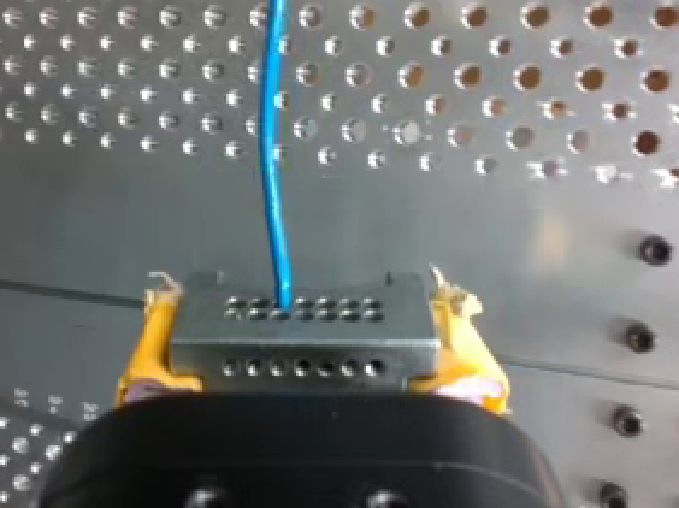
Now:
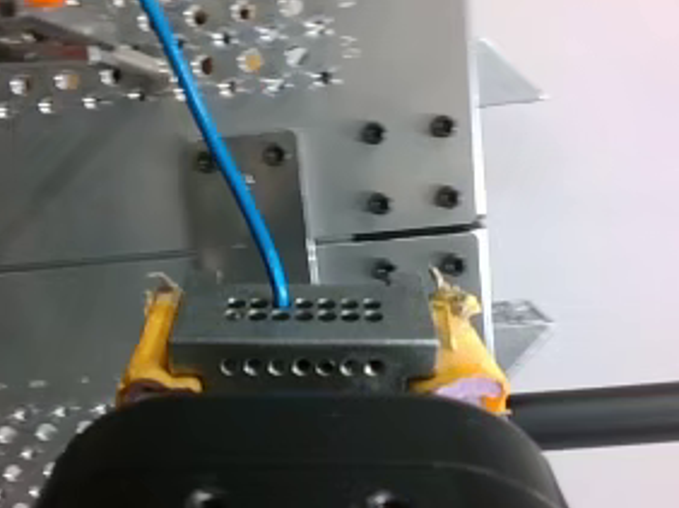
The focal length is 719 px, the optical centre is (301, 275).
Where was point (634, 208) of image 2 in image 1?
out of view
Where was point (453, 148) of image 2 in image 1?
out of view
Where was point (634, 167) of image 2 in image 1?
out of view
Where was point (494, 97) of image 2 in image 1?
out of view
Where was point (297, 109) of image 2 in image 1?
out of view
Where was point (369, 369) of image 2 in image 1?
moved
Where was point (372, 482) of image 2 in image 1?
on the gripper
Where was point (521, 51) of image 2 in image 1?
out of view
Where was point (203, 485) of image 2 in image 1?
on the gripper
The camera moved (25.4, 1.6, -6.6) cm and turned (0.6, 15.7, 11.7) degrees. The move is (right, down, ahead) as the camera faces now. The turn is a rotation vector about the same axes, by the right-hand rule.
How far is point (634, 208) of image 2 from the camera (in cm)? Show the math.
Same point in image 1: out of view, so can't triangulate
Depth by eye ≈ 35.0 cm
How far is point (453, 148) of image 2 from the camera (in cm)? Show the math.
Same point in image 1: out of view, so can't triangulate
Depth by eye ≈ 31.1 cm
